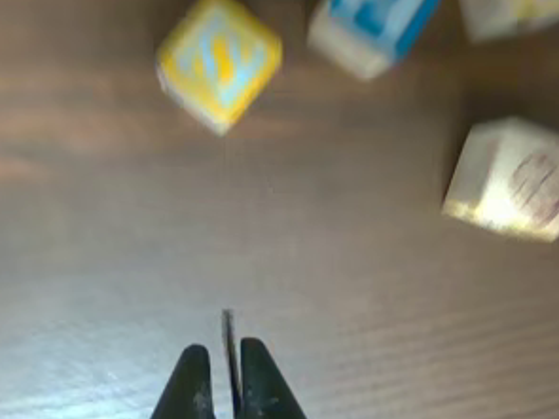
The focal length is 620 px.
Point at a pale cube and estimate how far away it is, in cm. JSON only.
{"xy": [518, 177], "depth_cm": 20.1}
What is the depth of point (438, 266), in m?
0.230
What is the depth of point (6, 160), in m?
0.219
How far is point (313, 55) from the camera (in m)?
0.229
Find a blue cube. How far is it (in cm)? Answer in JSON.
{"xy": [383, 2], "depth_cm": 20.0}
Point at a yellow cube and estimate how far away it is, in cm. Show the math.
Pixel: (218, 61)
Endpoints: (175, 28), (259, 93)
Size in pixels = √((259 − 175)² + (93 − 28)²) = 106 px
True size ≈ 3.4 cm
Depth = focal length × true size / size in pixels = 620 × 3.4 / 106 = 19.9 cm
